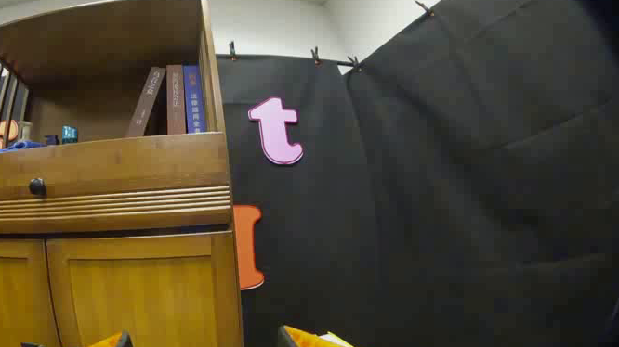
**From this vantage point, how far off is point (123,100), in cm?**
73.6 cm

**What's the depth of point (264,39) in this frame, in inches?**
79.8 in

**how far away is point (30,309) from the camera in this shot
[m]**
0.236 m

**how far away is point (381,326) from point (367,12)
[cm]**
231.4 cm

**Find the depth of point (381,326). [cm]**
108.8 cm

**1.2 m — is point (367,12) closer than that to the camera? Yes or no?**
no

